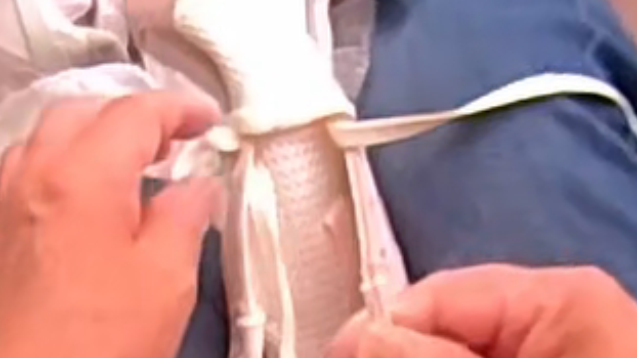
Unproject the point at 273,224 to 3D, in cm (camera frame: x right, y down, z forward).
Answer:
(-1.5, 1.5, 46.3)

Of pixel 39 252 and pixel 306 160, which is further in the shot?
pixel 306 160

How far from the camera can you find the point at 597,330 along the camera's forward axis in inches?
14.00

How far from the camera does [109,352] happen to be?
0.365 m

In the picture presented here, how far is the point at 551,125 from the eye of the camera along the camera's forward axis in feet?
1.573

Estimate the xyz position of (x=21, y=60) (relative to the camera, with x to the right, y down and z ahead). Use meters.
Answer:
(-0.163, -0.065, 0.756)

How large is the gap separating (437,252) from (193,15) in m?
0.117

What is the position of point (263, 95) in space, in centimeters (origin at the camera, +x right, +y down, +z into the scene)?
(-1.9, -2.8, 46.8)

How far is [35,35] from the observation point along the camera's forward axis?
753mm

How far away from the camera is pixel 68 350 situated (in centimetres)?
36.1

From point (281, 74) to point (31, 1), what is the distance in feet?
1.056

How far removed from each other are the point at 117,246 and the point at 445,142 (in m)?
0.144

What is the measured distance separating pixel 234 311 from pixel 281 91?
0.077m

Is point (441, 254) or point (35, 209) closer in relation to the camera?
point (35, 209)

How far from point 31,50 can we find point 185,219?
0.366 m

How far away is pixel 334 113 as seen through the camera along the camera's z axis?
47.1 centimetres

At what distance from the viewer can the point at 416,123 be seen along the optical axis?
47.6 cm

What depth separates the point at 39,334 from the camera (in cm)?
36.3

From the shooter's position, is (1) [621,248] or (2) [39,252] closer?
(2) [39,252]

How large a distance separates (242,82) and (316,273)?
6.9 cm

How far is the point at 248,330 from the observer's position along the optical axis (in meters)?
0.458
